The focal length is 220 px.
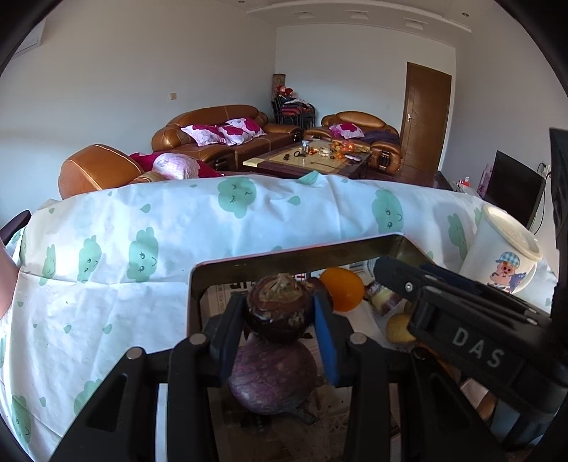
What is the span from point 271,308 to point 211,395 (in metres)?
0.082

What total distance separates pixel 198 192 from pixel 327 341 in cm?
20.6

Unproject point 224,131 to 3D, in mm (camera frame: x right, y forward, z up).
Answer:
(-626, 2274, 1320)

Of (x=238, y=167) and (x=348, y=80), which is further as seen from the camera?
(x=348, y=80)

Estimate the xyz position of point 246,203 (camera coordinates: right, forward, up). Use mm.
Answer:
(-33, 224, 42)

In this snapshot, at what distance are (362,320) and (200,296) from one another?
137 millimetres

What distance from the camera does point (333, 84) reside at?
3215 millimetres

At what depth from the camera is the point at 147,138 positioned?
198.4 centimetres

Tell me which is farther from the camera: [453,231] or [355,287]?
[453,231]

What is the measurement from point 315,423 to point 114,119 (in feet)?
8.688

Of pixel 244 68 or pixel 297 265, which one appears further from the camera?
pixel 244 68

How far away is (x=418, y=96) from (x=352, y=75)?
129.0 cm

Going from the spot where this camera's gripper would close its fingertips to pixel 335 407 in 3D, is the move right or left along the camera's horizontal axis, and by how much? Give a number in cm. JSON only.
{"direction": "right", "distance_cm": 3.8}

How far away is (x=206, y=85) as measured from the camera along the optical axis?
2359mm

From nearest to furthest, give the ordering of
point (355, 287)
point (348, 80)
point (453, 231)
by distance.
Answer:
point (355, 287) < point (453, 231) < point (348, 80)

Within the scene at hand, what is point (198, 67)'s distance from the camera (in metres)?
2.101

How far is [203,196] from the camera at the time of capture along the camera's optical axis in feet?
0.735

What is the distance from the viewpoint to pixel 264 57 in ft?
9.961

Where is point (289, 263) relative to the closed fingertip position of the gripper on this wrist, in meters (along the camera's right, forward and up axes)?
(0.010, 0.051, 0.018)

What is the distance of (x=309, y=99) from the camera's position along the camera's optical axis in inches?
140.50

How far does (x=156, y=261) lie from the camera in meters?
0.207

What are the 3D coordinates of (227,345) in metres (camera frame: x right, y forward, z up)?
(-0.020, 0.076, -0.040)

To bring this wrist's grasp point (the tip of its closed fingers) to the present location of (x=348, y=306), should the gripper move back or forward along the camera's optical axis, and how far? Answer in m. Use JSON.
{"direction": "forward", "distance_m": 0.029}

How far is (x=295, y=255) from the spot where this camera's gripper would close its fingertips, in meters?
0.055

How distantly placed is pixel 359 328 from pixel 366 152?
7.693 ft

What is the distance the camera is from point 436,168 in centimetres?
325.5

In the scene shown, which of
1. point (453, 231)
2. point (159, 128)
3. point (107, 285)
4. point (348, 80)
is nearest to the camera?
point (107, 285)
